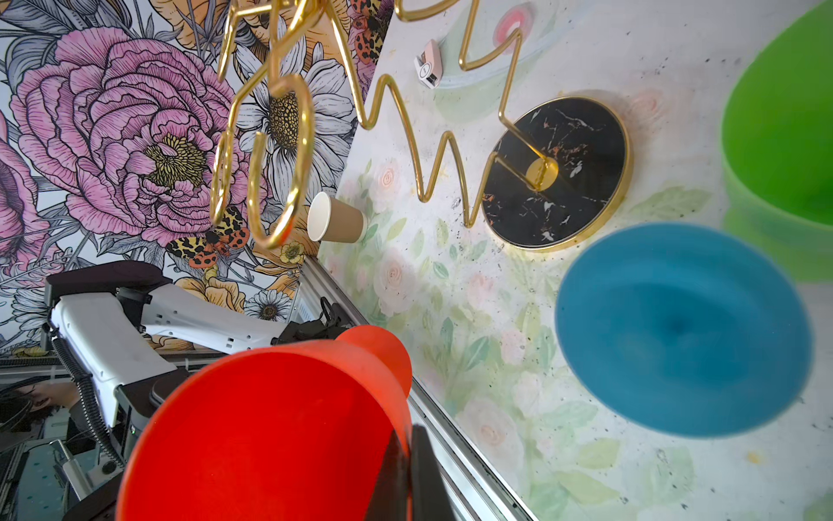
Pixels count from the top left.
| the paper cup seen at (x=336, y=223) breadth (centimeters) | 7 |
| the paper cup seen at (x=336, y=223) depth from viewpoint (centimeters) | 53 |
